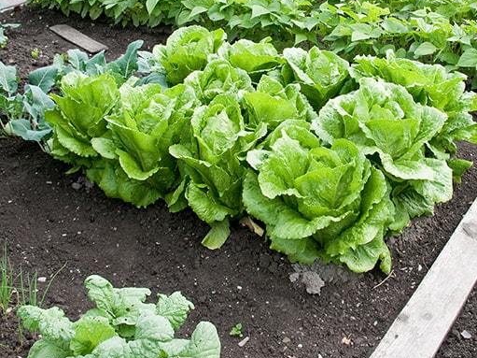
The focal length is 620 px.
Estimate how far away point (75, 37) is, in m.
4.18
